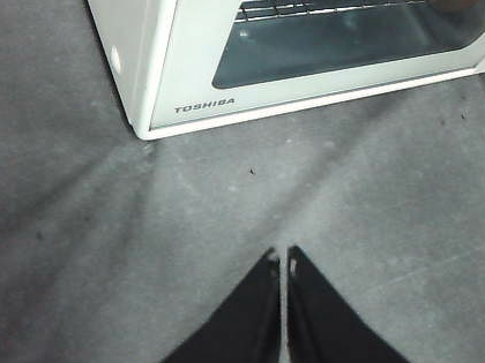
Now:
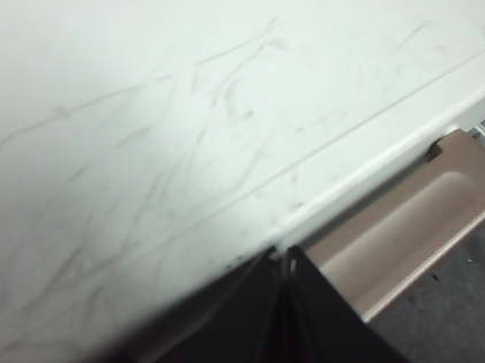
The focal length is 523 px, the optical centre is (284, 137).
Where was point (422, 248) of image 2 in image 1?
out of view
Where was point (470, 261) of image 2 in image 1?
out of view
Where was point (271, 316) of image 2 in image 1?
on the gripper
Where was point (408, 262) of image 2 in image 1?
out of view
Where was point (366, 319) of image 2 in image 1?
on the gripper
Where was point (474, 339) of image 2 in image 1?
[478, 159]
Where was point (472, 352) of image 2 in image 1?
[475, 165]
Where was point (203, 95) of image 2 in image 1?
out of view
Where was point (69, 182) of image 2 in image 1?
out of view
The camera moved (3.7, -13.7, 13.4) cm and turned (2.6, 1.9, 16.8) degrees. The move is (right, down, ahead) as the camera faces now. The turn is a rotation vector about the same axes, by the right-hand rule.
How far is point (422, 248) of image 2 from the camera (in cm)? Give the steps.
Same point in image 1: out of view, so can't triangulate
Estimated depth ≈ 14.1 cm
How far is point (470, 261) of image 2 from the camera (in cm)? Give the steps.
Same point in image 1: out of view, so can't triangulate
Estimated depth ≈ 36.9 cm
